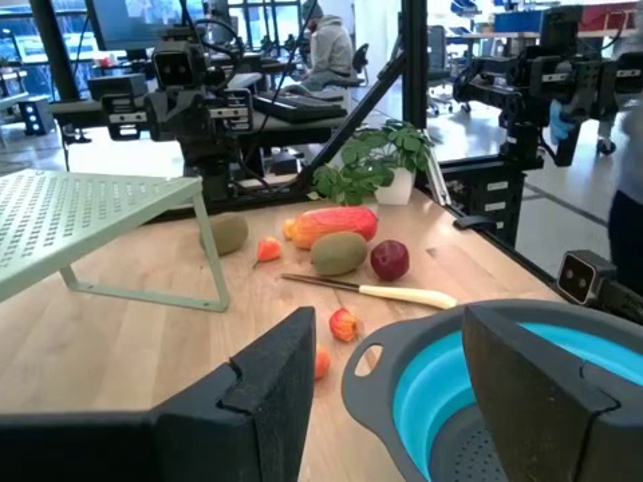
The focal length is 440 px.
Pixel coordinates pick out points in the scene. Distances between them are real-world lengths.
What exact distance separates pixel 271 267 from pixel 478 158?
531 millimetres

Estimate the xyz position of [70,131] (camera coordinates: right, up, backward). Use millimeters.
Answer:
(-693, 302, -1234)

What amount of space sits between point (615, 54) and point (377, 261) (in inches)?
20.54

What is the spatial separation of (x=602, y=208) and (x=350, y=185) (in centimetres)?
263.9

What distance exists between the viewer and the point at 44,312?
515 mm

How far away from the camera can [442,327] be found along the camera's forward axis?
31.3 centimetres

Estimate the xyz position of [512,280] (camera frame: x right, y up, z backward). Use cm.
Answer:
(22.3, -4.6, -49.3)

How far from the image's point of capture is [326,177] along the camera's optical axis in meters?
0.729

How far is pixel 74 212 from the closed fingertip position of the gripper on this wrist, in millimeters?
340

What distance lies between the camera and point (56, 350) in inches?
17.69

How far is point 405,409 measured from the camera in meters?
0.279

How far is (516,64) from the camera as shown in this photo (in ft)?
2.532

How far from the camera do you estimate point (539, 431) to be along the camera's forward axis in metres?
0.069

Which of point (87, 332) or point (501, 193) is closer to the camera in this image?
point (87, 332)

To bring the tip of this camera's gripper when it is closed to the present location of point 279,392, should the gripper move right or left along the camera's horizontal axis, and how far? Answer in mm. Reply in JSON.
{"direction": "left", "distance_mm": 23}

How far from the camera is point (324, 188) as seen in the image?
73.4 cm

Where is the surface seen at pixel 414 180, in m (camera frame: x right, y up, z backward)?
(0.158, 0.103, -0.726)

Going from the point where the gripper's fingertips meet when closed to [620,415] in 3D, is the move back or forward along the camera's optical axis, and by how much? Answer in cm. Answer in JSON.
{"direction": "back", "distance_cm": 5.4}

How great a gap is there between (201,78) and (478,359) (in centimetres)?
56.8

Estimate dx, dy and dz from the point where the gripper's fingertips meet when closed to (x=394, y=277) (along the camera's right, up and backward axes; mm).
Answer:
(70, -23, -397)

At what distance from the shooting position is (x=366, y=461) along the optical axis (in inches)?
11.78

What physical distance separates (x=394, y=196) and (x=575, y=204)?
8.403ft

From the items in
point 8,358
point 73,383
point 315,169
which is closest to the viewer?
point 73,383

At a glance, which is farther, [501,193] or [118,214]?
[501,193]

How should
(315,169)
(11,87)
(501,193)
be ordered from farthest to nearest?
(11,87) → (501,193) → (315,169)

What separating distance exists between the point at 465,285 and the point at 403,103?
1.300 ft
